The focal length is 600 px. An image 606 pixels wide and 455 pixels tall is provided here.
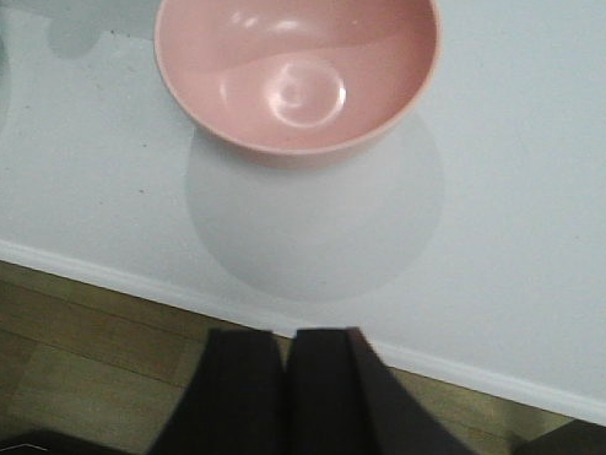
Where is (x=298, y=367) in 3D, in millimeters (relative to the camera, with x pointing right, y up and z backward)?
(-1, -24, -106)

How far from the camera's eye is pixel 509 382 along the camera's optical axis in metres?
0.284

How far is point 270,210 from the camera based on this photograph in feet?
1.026

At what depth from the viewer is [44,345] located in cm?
106.0

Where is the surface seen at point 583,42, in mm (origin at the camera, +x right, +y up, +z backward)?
(159, 105, -351)

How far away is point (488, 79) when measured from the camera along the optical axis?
34.2 cm

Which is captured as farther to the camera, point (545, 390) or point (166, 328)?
point (166, 328)

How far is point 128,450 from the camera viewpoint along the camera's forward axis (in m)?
0.998

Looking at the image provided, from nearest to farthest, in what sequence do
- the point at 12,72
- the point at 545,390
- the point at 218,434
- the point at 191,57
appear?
1. the point at 218,434
2. the point at 545,390
3. the point at 191,57
4. the point at 12,72

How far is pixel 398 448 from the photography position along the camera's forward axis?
0.275 ft

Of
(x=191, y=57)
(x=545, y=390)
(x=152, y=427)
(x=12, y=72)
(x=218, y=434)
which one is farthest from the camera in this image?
(x=152, y=427)

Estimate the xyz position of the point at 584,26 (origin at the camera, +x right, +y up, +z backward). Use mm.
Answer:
(161, 116, -355)

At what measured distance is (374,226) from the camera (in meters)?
0.310

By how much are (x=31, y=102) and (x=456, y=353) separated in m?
0.261

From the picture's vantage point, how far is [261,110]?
1.097 feet

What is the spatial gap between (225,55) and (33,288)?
0.907 meters

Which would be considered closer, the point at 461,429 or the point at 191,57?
the point at 191,57

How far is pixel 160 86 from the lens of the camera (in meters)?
0.340

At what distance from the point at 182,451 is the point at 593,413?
9.73 inches

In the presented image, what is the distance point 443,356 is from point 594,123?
6.05 inches

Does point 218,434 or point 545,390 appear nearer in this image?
point 218,434

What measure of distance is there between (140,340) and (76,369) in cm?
11.8

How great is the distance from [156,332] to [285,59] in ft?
2.670
